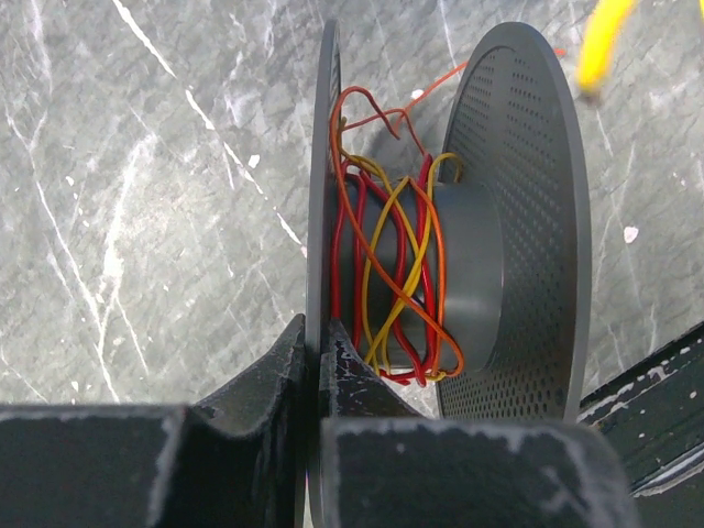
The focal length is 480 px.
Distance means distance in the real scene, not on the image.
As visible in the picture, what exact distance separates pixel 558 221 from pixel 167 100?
0.881ft

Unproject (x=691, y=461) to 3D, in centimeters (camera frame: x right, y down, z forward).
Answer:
(22.1, 12.9, 31.1)

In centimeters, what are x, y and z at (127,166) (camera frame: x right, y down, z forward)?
(-15.1, -6.5, 31.4)

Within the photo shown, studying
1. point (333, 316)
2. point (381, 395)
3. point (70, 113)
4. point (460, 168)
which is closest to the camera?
point (381, 395)

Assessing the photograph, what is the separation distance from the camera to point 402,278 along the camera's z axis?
6.49 inches

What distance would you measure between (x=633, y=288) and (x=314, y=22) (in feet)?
0.87

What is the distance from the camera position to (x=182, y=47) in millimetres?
305

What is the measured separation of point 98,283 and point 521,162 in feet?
0.95

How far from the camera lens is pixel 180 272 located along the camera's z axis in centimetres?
32.0

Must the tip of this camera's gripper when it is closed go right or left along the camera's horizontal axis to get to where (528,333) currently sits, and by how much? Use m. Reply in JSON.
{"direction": "right", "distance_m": 0.064}

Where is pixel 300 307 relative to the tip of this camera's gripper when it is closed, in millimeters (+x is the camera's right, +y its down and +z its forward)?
(-25, 11, 170)

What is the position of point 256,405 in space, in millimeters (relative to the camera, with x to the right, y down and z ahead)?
(-16, 23, 78)

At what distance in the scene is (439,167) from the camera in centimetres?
22.5

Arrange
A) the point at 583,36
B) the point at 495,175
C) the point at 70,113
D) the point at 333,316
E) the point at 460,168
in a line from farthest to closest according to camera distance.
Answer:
1. the point at 70,113
2. the point at 583,36
3. the point at 460,168
4. the point at 495,175
5. the point at 333,316

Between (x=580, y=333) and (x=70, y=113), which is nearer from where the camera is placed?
(x=580, y=333)

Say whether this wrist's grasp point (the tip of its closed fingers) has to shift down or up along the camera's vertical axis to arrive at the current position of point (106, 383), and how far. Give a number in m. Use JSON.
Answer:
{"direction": "down", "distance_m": 0.067}

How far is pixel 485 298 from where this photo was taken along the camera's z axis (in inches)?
6.55

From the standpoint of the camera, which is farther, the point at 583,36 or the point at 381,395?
the point at 583,36

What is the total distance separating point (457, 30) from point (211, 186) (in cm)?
18.4

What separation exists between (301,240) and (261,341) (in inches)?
2.94

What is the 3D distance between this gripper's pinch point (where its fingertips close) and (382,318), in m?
0.03

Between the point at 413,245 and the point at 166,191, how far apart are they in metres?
0.21

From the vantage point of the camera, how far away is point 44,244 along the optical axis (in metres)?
0.32

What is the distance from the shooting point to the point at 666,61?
0.29m

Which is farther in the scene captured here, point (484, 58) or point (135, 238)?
point (135, 238)

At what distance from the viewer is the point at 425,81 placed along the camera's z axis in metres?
0.30

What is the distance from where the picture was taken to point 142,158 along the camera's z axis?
313mm
